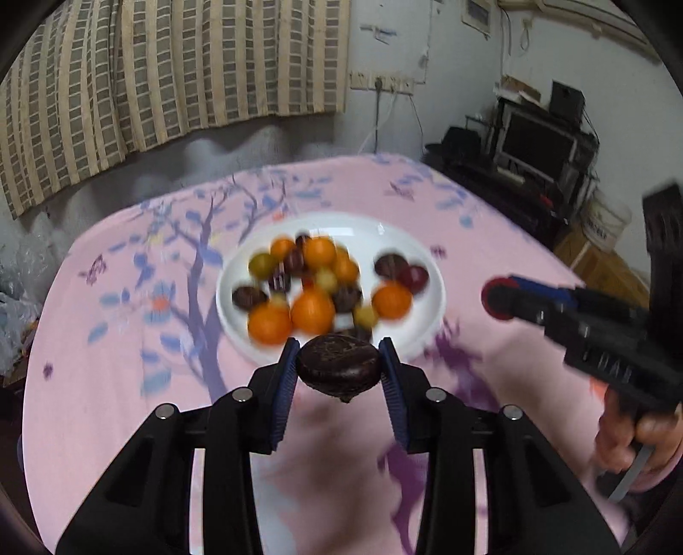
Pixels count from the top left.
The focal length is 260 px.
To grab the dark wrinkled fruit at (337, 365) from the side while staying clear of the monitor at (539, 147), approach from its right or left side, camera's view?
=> left
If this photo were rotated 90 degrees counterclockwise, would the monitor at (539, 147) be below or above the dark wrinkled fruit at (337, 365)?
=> above
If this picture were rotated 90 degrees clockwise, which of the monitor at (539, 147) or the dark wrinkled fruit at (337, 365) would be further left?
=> the dark wrinkled fruit
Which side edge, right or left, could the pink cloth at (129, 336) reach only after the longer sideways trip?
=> right
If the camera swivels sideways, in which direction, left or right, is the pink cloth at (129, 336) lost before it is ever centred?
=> right
